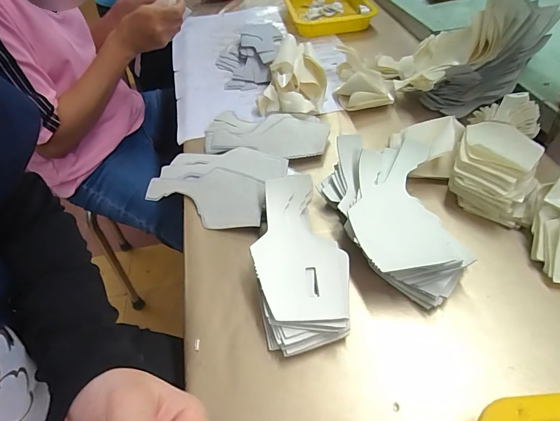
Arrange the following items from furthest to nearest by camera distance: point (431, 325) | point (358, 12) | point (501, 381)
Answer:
point (358, 12) > point (431, 325) > point (501, 381)

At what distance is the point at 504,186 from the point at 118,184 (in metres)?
0.689

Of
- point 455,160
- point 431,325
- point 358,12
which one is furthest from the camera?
point 358,12

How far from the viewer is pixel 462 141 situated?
45.9 centimetres

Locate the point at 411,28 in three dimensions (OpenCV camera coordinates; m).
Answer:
(0.294, -0.407, 0.785)

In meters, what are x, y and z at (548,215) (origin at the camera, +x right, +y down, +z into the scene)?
(0.294, 0.005, 0.398)

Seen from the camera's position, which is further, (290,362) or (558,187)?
(558,187)

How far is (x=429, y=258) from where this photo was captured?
0.348 metres

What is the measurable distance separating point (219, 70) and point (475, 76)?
1.578ft

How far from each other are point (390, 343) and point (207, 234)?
0.250m

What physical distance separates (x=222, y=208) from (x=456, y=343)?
0.307 metres

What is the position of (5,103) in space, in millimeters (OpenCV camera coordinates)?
(-221, -85, 272)

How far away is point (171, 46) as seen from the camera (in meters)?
0.808

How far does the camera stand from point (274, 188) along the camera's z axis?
0.438m

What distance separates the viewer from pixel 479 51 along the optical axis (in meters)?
0.538

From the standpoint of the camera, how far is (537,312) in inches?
14.36

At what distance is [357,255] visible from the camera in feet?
1.350

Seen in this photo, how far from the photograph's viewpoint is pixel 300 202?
0.438m

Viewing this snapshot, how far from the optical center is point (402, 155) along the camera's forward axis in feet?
1.515

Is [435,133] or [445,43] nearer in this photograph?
[435,133]

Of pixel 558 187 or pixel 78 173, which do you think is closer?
pixel 558 187

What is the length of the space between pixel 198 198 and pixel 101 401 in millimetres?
330

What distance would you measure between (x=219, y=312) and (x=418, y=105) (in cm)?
47.4
